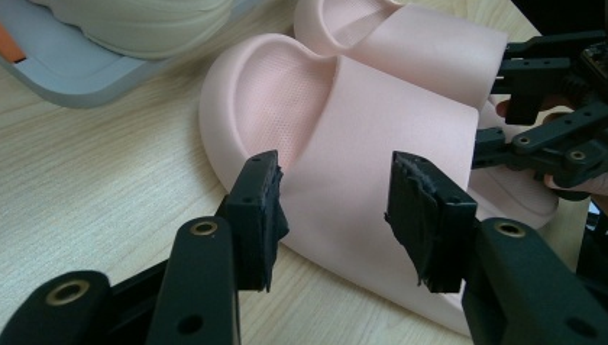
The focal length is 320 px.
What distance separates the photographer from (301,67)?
0.183 meters

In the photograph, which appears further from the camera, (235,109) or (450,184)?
(235,109)

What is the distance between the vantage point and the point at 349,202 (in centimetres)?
15.1

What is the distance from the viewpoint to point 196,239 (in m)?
0.069

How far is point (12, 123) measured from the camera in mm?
143

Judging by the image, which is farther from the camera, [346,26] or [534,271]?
[346,26]

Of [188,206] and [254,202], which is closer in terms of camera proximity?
[254,202]

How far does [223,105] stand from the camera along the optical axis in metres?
0.152

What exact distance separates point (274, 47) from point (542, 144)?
148mm

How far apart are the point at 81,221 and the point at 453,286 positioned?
0.151 m

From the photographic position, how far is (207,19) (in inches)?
6.33

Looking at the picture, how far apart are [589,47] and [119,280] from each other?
0.280 meters

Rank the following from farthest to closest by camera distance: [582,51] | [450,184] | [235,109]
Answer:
[582,51] → [235,109] → [450,184]

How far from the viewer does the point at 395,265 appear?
159 millimetres

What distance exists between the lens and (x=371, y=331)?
0.178m

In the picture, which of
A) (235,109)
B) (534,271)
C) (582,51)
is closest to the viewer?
(534,271)

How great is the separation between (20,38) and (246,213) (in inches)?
6.34

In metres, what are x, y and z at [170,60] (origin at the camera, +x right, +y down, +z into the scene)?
(-0.080, -0.067, 0.186)

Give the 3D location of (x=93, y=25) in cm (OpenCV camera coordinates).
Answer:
(-10.2, -7.1, 15.1)

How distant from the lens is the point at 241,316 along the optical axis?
0.501 ft

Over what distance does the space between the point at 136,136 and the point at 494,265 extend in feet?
0.543

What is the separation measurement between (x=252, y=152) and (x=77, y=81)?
0.091 m

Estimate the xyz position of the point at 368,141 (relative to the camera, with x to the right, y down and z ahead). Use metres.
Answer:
(0.032, -0.015, 0.155)
